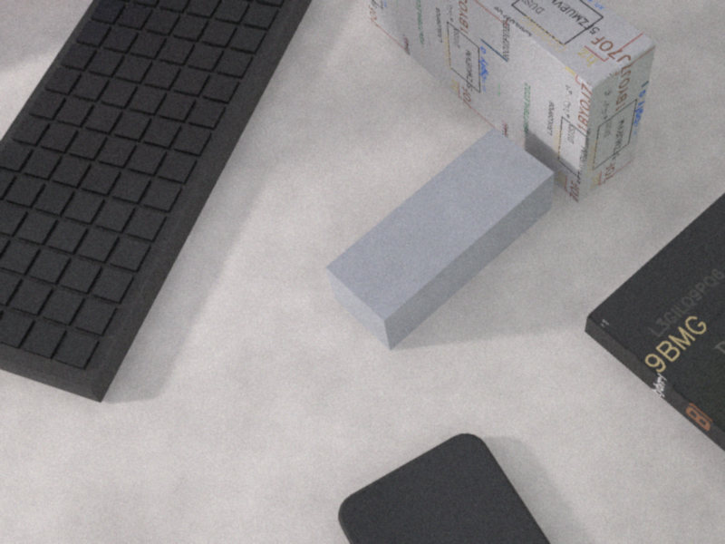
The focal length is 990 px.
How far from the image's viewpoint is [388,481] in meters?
0.44

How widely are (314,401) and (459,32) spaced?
20.1 cm

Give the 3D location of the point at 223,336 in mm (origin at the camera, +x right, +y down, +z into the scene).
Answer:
(-70, 33, 497)

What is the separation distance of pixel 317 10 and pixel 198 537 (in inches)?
12.73

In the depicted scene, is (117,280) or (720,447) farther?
(117,280)

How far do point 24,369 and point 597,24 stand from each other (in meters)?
0.32

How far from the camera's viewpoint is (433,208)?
0.48m

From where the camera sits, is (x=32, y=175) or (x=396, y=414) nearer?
(x=396, y=414)

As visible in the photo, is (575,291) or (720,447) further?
(575,291)

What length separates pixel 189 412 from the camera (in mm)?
478

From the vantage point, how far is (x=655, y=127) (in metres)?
0.53

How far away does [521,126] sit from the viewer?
0.51m

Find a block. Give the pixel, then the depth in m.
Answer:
(441, 237), 0.473 m

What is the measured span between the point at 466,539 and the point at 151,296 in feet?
0.66

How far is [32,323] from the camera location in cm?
49.5

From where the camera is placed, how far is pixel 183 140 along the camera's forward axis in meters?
0.54

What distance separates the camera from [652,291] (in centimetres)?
46.2

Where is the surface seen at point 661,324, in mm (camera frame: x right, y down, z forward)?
(137, 24, 454)
